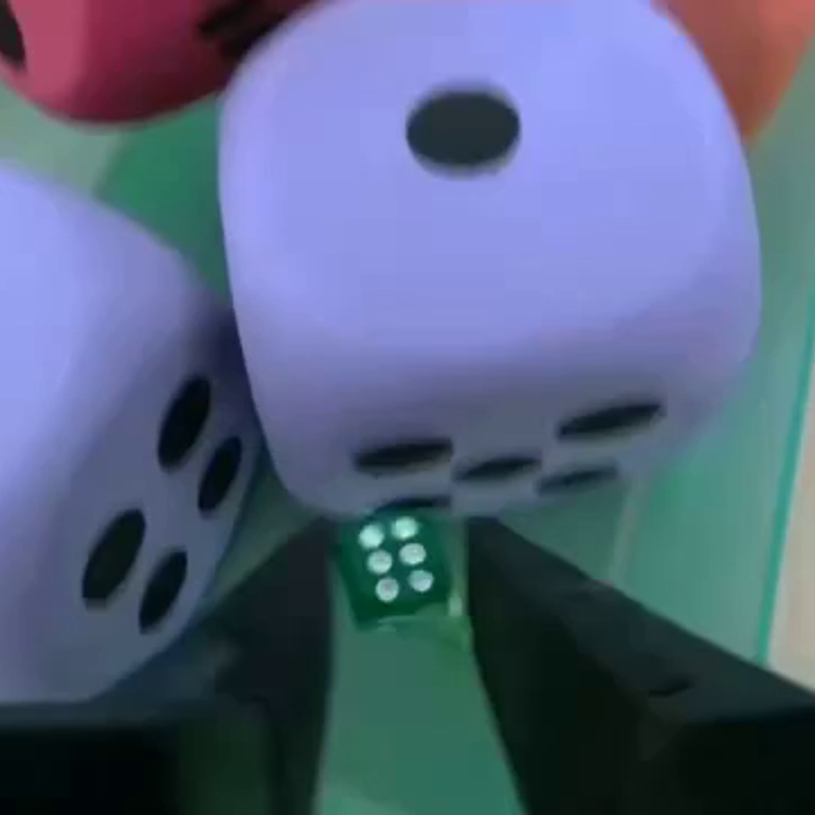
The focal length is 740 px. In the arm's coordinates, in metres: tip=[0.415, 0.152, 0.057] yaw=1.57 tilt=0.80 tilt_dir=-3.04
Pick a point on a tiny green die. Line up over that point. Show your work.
Tiny green die: pixel (390, 564)
Spot straight below the gripper: (397, 542)
Gap right in the picture: about -0.001 m
Gap up in the picture: about -0.004 m
Picture right, in the arm's axes = (cos(yaw), sin(yaw)) = (cos(1.57), sin(1.57)) = (0.001, 1.000)
Picture up, in the arm's axes = (-sin(yaw), cos(yaw)) = (-1.000, 0.001)
Move = gap right * picture right + gap up * picture up = -0.001 * (0.001, 1.000) + (-0.004) * (-1.000, 0.001) = (0.004, -0.001) m
New position = tip + move = (0.415, 0.152) + (0.004, -0.001) = (0.419, 0.151) m
Length of the move = sqrt(0.004^2 + (-0.001)^2) = 0.004 m
Lined up to begin with (within 0.02 m)? 0.004 < 0.02, so yes
